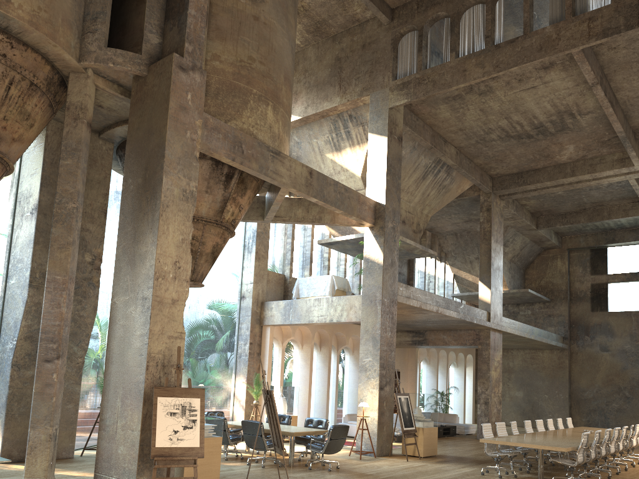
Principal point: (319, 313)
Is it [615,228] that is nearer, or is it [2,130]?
[2,130]

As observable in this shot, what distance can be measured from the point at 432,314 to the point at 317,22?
884cm

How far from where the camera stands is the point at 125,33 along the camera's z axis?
10727mm

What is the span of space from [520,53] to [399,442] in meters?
10.9

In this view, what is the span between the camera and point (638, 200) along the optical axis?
21.4 m

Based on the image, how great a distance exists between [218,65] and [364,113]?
5824 millimetres

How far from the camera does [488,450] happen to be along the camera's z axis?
11155 mm

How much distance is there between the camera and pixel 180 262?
8.12m

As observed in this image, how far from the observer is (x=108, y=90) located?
9052 millimetres

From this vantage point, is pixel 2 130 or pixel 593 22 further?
pixel 593 22

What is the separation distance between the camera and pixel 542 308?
2714 cm

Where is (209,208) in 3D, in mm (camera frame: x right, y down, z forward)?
(-2239, -2160, 11209)

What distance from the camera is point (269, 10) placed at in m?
11.3

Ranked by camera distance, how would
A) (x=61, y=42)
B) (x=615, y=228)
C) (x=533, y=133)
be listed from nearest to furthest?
(x=61, y=42), (x=533, y=133), (x=615, y=228)

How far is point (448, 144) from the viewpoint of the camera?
17.2m

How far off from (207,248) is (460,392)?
18764mm

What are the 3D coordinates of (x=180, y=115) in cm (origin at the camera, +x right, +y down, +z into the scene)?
(-209, -298, 822)

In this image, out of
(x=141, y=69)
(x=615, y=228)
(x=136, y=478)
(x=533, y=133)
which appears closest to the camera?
(x=136, y=478)

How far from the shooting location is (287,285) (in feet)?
57.7

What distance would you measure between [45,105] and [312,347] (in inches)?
436

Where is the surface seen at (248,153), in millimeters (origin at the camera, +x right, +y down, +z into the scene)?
(-1370, -3078, 10512)

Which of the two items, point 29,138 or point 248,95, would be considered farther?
point 248,95

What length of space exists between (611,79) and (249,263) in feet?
35.0
